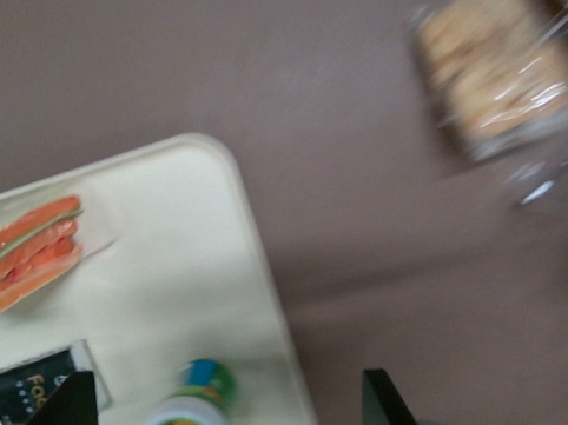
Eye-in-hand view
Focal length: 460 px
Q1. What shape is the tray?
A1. It looks like a rectangle with rounded corners.

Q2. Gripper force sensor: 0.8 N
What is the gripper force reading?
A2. 0.8 N

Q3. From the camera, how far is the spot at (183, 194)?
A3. 13.0 inches.

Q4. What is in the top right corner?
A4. tan food in clear plastic wrap

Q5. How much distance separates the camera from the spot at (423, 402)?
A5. 13.6 inches.

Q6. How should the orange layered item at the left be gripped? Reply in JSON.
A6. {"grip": "gentle", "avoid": "squeezing"}

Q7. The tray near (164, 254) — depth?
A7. 13.2 inches.

